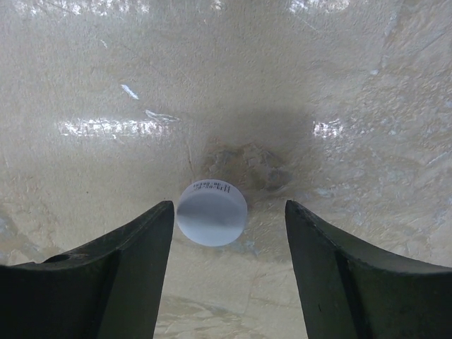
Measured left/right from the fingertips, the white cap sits 1.0 centimetres to the left.
